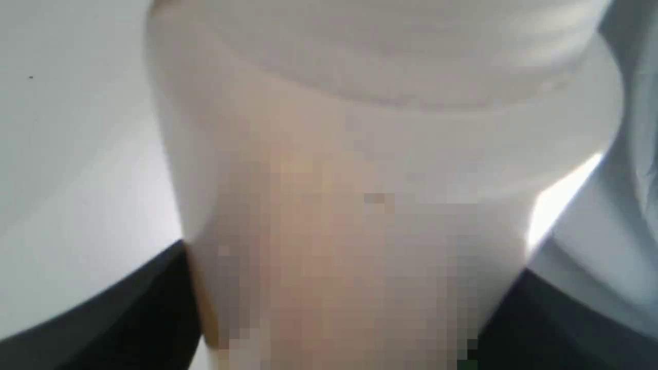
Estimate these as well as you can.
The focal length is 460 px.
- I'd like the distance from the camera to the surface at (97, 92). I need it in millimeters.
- 239 mm
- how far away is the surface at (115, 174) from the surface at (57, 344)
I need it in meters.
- 0.210 m
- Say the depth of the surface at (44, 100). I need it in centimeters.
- 21.6 cm
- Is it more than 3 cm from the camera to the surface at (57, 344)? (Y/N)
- Y
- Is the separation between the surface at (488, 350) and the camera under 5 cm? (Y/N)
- N
